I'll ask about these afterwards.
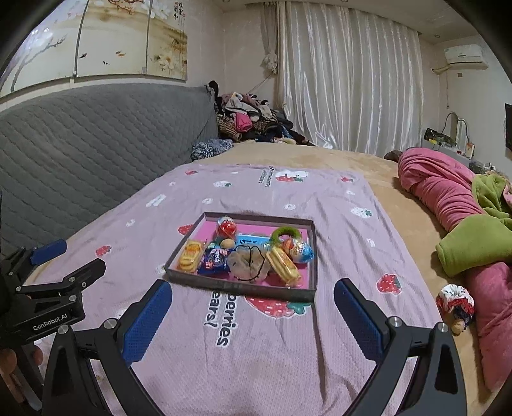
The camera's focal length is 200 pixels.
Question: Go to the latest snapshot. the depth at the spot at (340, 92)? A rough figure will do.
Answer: 193 cm.

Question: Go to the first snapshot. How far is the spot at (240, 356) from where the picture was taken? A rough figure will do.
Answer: 24 cm.

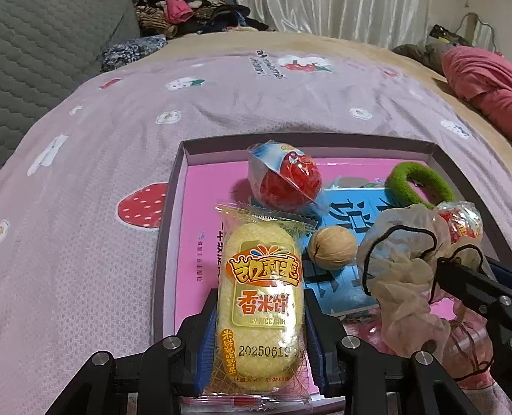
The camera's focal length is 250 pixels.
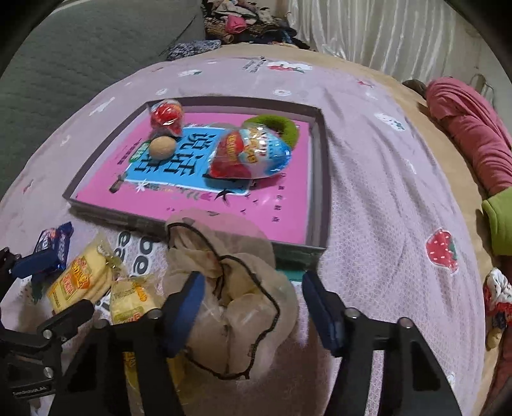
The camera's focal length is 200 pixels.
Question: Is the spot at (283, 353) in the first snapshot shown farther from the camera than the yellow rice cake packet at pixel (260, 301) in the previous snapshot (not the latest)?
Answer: Yes.

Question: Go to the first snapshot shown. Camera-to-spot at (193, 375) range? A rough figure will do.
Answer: 21 cm.

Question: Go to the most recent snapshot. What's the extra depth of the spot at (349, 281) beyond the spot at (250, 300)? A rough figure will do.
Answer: 4 cm.

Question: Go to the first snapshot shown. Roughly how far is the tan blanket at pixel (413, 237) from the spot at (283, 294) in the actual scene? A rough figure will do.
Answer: 46 cm.

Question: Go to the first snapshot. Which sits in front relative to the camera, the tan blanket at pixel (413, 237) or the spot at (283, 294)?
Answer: The spot at (283, 294).

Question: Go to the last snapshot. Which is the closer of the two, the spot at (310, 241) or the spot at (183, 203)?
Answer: The spot at (310, 241).

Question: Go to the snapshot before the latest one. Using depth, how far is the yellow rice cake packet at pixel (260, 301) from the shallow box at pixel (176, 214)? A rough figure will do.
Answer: 12 cm.

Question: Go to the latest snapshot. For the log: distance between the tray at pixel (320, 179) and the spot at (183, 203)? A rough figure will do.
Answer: 14 cm.

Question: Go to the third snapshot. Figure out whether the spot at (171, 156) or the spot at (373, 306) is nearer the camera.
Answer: The spot at (373, 306).

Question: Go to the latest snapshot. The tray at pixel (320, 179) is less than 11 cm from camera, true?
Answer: No.

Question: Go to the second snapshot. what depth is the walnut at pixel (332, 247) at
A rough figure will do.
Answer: 15 cm.

